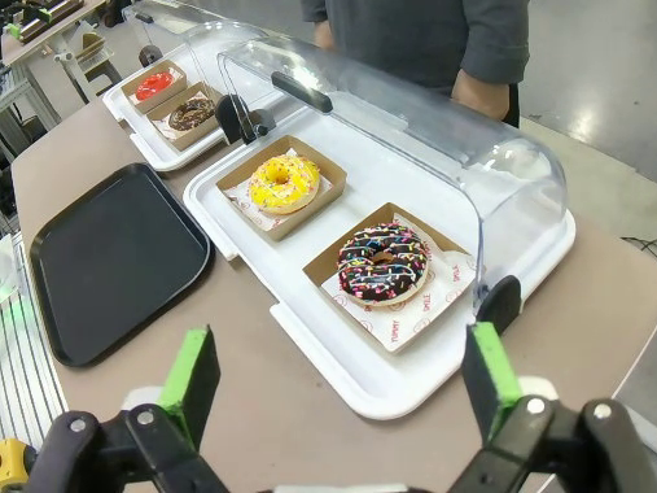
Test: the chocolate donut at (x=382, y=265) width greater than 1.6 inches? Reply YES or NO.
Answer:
YES.
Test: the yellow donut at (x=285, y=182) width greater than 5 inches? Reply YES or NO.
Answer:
NO.
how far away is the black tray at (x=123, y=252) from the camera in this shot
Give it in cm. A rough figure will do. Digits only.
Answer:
64
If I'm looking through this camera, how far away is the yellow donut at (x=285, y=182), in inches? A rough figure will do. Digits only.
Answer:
24
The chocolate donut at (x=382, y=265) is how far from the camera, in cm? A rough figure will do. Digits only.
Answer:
45
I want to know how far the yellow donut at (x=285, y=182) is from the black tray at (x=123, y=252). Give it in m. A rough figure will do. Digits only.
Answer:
0.26
